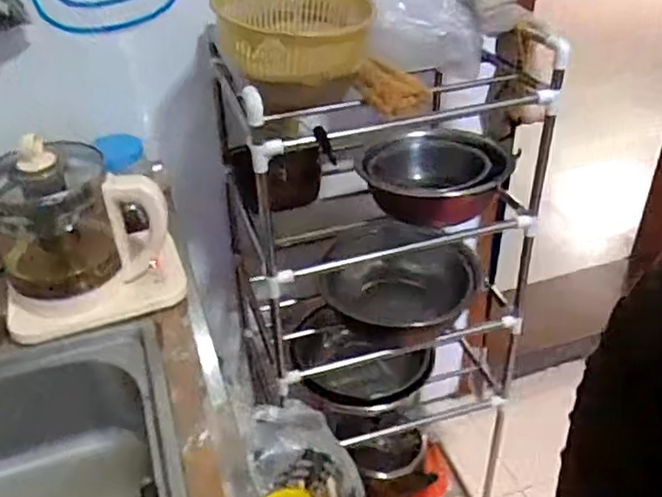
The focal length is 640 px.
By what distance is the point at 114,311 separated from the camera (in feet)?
2.733

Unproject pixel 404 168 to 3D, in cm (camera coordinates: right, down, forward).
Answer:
(11.9, -13.1, 104.1)

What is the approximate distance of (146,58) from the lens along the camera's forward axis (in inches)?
39.75

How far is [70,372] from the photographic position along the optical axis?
788 millimetres

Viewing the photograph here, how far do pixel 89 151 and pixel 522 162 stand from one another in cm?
66.0

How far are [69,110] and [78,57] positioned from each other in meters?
0.138

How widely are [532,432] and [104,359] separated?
41.53 inches

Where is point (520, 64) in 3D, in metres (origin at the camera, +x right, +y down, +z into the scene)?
(0.286, -0.277, 0.964)

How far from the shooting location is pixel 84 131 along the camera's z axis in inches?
44.78

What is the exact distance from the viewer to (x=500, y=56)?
94.3 cm

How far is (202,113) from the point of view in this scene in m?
1.144

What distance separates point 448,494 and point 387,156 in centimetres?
81.4

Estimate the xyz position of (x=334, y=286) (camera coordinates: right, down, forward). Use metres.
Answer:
(0.005, 0.067, 1.124)

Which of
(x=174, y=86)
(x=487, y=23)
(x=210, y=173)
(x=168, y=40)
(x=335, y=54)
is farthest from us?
(x=210, y=173)

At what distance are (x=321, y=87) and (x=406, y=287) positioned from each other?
44.2 centimetres

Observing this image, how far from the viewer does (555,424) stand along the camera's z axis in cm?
150.3

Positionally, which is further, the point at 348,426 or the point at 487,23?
the point at 348,426

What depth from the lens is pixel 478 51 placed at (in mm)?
930

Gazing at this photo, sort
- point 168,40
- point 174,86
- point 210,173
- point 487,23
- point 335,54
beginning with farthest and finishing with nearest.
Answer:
point 210,173, point 174,86, point 168,40, point 487,23, point 335,54

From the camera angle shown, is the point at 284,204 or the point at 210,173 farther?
the point at 210,173

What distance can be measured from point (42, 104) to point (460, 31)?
0.710 metres

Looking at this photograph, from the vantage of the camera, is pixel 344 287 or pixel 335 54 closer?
pixel 335 54

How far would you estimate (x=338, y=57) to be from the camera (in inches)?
29.89
